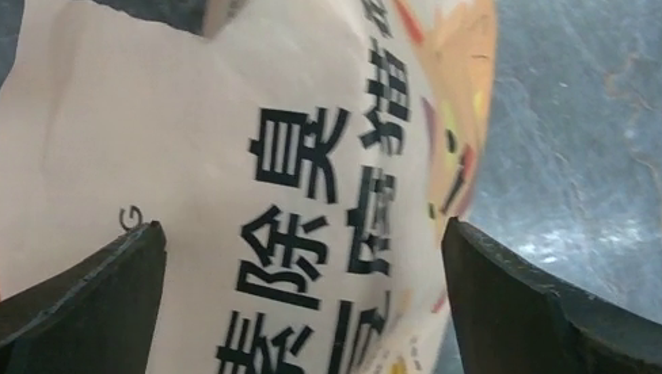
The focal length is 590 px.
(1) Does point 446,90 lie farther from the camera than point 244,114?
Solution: yes
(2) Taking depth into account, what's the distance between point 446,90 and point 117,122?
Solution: 11.8 cm
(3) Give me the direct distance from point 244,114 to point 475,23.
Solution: 12.5 cm
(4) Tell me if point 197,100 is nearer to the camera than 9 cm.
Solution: no
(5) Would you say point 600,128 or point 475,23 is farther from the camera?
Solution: point 600,128
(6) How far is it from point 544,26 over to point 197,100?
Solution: 23.2 cm
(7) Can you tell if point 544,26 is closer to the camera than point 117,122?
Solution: no
